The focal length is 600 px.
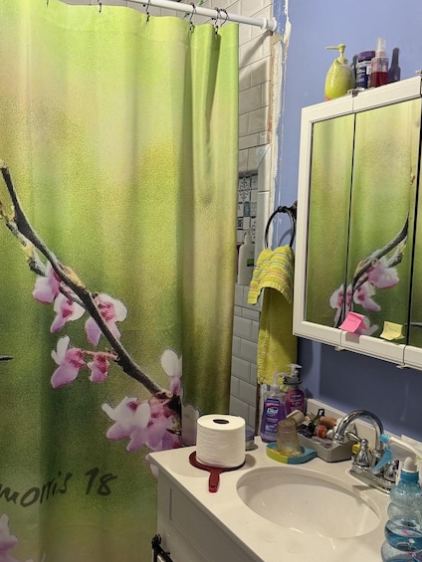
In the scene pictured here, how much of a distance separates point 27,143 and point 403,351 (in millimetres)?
1139

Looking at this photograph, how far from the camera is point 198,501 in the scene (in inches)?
52.2

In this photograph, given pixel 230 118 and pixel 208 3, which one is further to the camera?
pixel 208 3

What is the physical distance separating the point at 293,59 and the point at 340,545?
1403 millimetres

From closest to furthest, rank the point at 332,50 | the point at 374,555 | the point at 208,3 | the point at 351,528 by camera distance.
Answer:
the point at 374,555, the point at 351,528, the point at 332,50, the point at 208,3

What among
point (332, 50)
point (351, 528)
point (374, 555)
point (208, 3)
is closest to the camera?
point (374, 555)

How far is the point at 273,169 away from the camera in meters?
1.99

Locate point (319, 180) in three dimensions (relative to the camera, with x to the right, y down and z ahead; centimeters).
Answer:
(30, -28, 165)

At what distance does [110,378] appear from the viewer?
1.81 m

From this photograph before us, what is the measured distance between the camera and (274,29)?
1.95 meters

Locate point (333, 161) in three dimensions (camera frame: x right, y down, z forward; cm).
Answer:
(33, -32, 160)

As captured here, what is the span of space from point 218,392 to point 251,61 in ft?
3.74

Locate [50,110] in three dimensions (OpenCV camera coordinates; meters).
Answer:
(-0.45, -0.48, 1.70)

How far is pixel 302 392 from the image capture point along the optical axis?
1.76 meters

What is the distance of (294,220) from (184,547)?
999 millimetres

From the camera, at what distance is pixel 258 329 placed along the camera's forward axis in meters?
2.07

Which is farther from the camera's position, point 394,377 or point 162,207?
point 162,207

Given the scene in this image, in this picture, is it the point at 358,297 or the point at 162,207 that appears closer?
the point at 358,297

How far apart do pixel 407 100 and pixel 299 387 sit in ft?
2.75

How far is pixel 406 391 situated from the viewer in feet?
4.77

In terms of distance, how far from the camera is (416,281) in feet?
4.47

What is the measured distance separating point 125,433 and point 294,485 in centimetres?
59

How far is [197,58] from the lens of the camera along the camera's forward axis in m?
1.88
